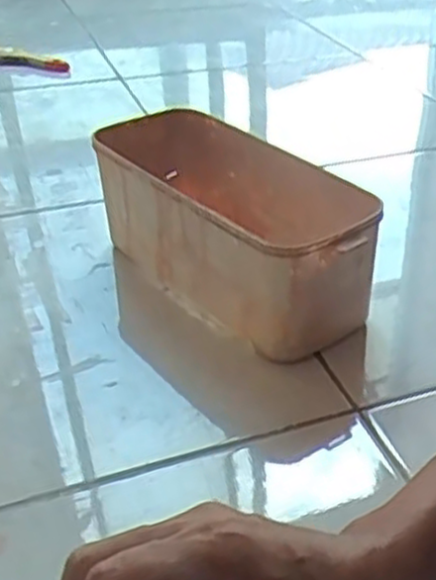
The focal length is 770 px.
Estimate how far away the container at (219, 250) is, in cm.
67.6
